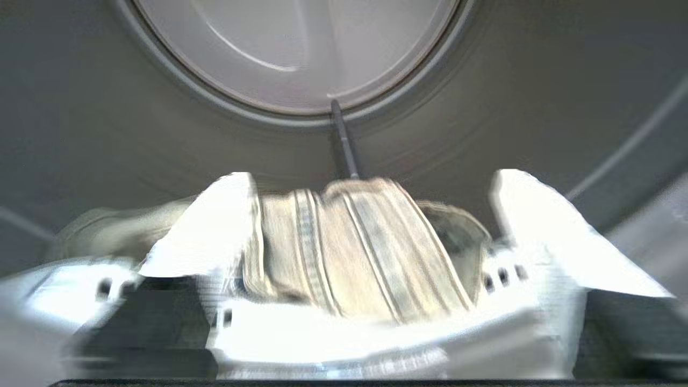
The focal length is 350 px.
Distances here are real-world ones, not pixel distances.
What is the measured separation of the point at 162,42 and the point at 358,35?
0.365 meters

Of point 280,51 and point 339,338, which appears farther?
point 280,51

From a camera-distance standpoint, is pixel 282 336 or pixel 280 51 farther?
pixel 280 51

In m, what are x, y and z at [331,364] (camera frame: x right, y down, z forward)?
(-0.009, 0.109, 0.220)

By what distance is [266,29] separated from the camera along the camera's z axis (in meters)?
0.676

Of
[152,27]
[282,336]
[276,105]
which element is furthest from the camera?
[276,105]

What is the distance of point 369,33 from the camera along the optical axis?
69.3 cm

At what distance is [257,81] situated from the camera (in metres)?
0.715

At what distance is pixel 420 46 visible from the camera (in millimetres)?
711

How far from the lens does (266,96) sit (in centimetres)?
72.9

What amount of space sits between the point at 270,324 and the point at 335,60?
0.606 metres

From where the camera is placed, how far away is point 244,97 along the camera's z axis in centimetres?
71.3

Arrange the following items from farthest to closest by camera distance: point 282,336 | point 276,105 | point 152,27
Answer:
1. point 276,105
2. point 152,27
3. point 282,336

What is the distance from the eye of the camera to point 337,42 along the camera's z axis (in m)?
0.697

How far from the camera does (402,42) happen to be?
27.89 inches

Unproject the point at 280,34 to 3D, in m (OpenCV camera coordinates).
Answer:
(-0.128, -0.311, 0.683)

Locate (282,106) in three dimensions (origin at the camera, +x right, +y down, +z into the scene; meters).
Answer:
(-0.134, -0.185, 0.744)

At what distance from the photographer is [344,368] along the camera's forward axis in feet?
0.722

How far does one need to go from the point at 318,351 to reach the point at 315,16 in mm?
630

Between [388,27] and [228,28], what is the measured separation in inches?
12.15

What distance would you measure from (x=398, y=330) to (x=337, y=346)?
4.1 cm

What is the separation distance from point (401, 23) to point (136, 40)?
1.592 feet

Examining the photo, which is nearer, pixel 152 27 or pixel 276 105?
pixel 152 27
